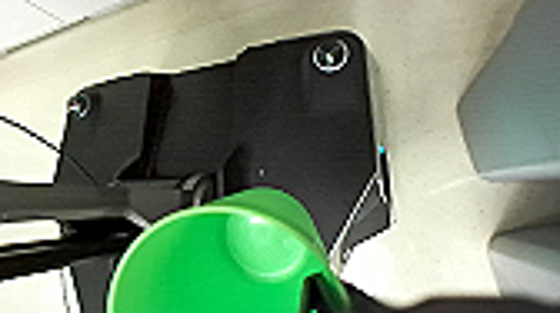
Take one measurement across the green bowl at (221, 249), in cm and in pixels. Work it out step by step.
Real size ≈ 8.7 cm
Edges: (128, 249), (325, 249)
Apparent size = 325 - 128 = 197 px
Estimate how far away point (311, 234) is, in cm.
14.5
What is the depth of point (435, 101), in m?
0.69
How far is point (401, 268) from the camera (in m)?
0.66
